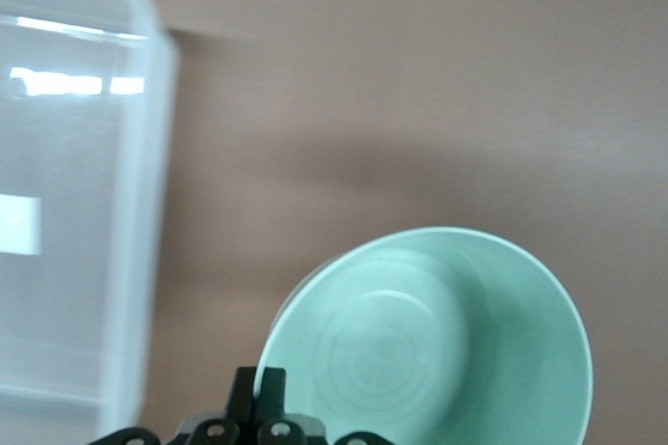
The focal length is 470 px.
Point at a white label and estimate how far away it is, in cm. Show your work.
Pixel: (12, 218)
Edge pixels: (11, 195), (11, 253)
Apparent size = 253 − 195 = 58 px
True size ≈ 4.5 cm
Distance = focal length × true size / apparent size = 470 × 4.5 / 58 = 36.5 cm
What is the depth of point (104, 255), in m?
0.362
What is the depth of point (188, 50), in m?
0.329
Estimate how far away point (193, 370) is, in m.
0.386
